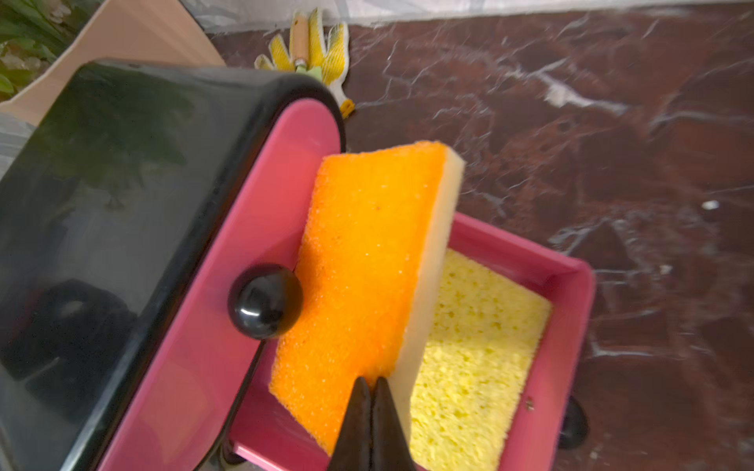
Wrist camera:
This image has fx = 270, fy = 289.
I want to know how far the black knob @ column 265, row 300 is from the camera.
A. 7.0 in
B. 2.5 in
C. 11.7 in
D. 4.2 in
D.

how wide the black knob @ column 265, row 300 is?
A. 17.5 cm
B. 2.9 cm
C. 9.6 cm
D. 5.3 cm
B.

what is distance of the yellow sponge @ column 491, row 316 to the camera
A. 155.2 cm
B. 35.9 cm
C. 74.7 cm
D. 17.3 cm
D.

